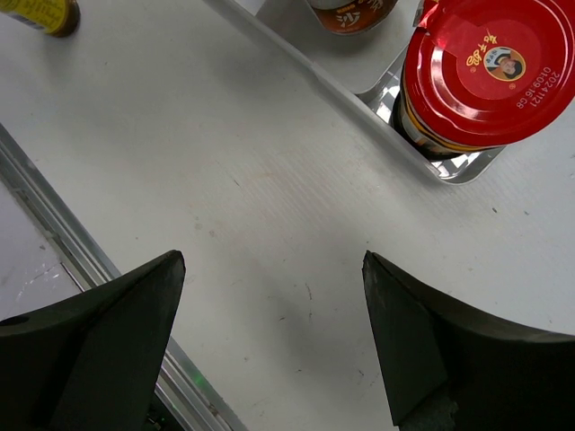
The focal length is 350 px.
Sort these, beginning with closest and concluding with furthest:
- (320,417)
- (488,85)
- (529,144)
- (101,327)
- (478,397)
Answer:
(478,397)
(101,327)
(488,85)
(529,144)
(320,417)

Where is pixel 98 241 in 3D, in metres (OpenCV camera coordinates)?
(-0.194, 0.021, 0.358)

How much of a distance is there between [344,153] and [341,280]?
108 millimetres

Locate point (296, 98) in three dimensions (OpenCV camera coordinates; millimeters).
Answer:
(7, -102, 292)

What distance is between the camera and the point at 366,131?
28.2cm

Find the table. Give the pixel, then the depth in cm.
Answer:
(269, 179), 30.6 cm

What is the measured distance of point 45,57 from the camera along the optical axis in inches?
13.61

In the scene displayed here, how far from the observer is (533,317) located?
27.0cm

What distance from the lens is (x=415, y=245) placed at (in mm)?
284

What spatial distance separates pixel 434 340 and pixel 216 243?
0.266 metres

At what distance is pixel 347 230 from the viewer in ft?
0.970

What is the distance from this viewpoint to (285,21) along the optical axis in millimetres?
283

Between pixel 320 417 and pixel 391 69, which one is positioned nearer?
pixel 391 69

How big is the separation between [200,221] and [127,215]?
0.263ft

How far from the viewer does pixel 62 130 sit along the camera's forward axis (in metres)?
0.352

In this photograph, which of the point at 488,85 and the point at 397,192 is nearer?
the point at 488,85

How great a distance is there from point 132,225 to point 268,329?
167 mm

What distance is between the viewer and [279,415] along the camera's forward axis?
1.092 ft
